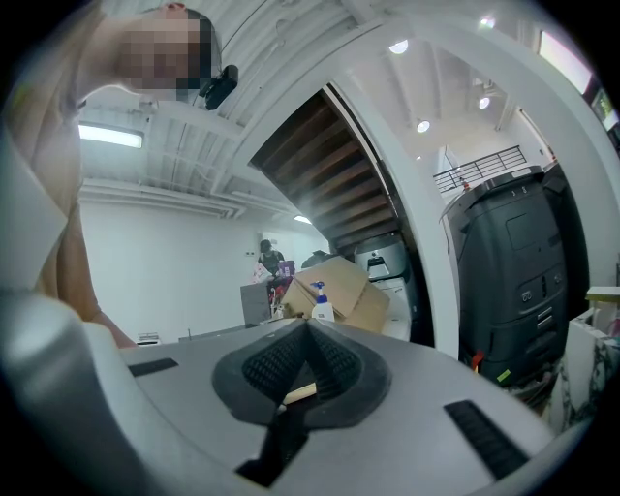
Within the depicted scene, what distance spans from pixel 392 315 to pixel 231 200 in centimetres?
294.6

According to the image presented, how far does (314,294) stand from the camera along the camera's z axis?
56.2cm

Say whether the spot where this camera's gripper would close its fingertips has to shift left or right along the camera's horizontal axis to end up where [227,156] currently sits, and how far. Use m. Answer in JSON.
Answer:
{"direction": "left", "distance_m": 1.019}

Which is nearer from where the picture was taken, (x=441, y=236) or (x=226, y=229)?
(x=441, y=236)

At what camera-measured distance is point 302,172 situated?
77.24 inches

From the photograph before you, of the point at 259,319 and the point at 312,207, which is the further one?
the point at 312,207

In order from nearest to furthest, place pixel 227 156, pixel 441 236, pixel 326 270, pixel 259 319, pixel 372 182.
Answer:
pixel 441 236 < pixel 326 270 < pixel 259 319 < pixel 227 156 < pixel 372 182

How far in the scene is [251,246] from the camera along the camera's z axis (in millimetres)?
3013

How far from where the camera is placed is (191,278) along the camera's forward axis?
2.058 meters

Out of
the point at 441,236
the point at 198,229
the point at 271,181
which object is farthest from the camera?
the point at 198,229

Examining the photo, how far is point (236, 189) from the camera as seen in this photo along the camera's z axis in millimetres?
2400

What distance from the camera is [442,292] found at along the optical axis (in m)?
0.456

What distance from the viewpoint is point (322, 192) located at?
2.038 m

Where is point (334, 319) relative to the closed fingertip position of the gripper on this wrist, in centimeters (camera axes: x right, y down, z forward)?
(9.7, 20.9, 38.4)

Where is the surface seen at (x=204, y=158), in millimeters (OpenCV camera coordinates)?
(-1508, -1266, 1653)

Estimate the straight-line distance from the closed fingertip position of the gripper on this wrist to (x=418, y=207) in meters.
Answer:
0.674

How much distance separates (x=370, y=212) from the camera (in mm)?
2225

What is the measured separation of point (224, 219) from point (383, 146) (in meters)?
3.029

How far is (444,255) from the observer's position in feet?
1.517

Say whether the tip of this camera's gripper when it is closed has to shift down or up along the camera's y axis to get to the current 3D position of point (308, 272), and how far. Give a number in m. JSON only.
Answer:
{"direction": "down", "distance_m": 0.067}

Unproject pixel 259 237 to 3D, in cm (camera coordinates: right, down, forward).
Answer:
(-114.4, -19.1, 320.5)

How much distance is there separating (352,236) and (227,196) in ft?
7.654

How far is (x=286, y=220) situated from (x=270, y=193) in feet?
3.942

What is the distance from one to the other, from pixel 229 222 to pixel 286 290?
2464 millimetres

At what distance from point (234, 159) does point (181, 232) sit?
5.556 feet

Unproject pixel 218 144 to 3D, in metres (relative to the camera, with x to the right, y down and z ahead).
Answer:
(-1.198, -1.334, 1.511)

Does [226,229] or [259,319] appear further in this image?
[226,229]
